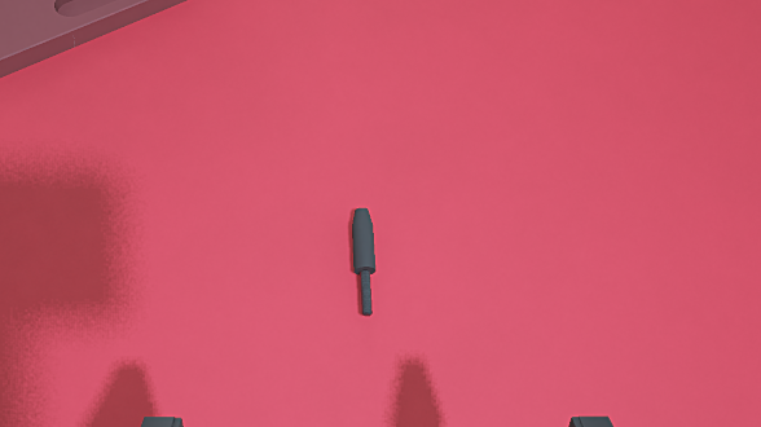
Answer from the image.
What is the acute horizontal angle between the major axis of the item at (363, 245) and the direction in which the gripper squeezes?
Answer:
88°
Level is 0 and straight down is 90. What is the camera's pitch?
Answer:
59°
